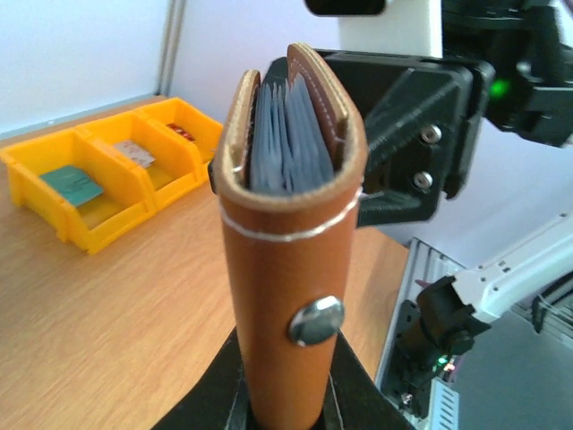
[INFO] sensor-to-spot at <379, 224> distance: 0.148 m.
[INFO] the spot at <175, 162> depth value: 0.633 m.
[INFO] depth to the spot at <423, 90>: 0.130 m.
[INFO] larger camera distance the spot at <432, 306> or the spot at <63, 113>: The spot at <63, 113>.
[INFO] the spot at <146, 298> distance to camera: 0.465 m.
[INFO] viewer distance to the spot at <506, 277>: 0.429 m.
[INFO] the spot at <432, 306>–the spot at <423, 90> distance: 0.423 m.
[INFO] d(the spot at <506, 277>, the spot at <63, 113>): 0.806 m.
